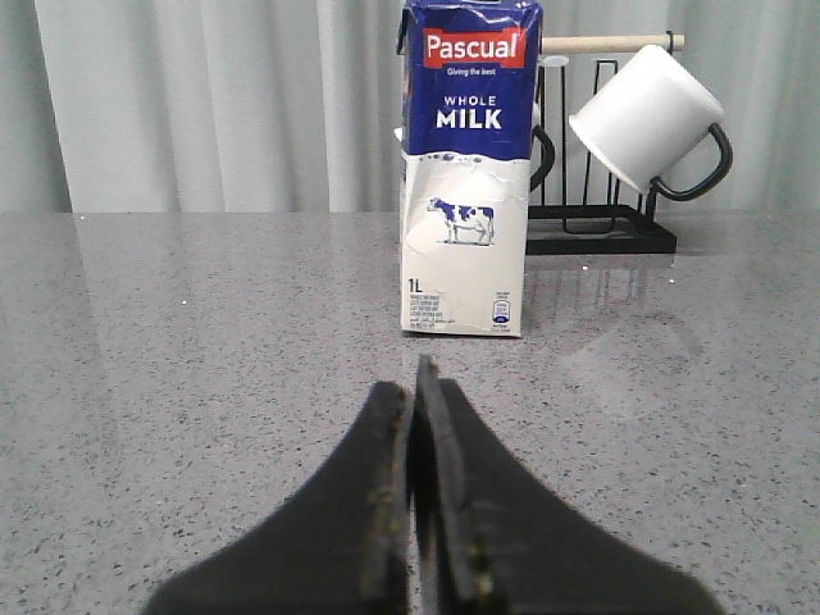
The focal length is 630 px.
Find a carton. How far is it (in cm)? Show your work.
Position in the image: (470, 51)
Edge pixels: (402, 162), (528, 169)
Size in the image = sqrt((528 - 402)^2 + (169 - 162)^2) = 126 px
True size ≈ 7.0 cm
Distance = focal length * true size / size in the image = 630 * 7.0 / 126 = 35.0 cm
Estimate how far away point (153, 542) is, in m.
0.233
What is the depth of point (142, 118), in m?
0.687
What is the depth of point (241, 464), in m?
0.277
